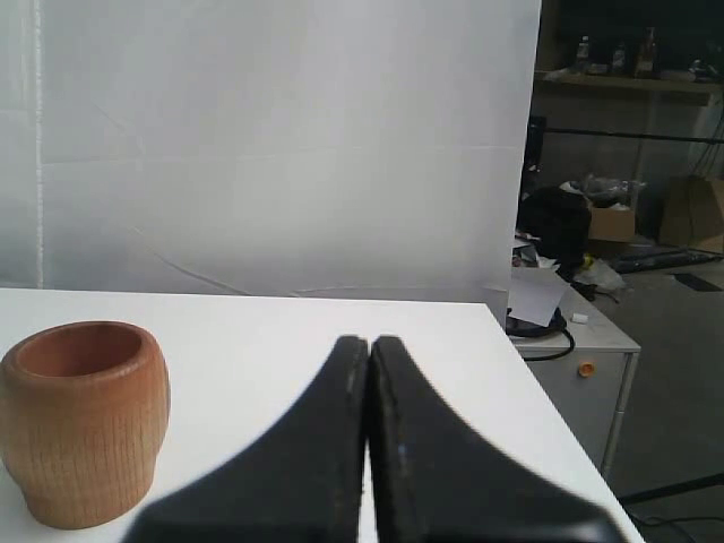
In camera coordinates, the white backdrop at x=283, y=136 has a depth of 30 inches.
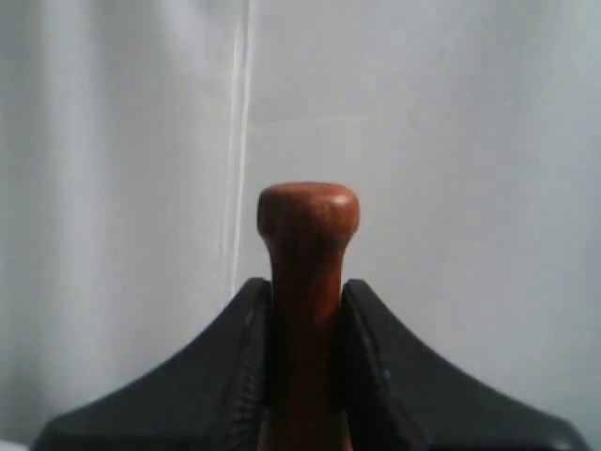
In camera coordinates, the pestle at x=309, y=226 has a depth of 4 inches.
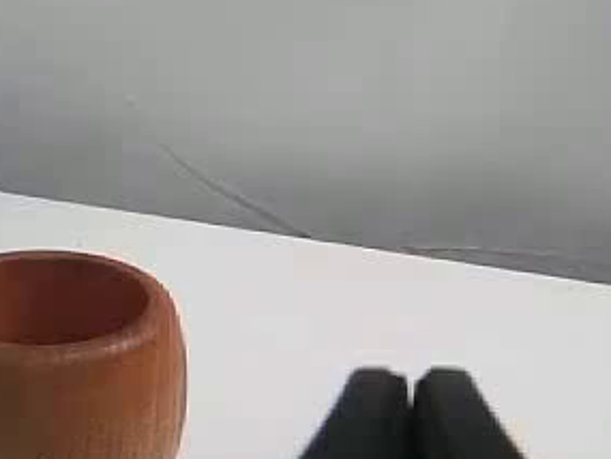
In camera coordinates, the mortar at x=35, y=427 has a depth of 14 inches.
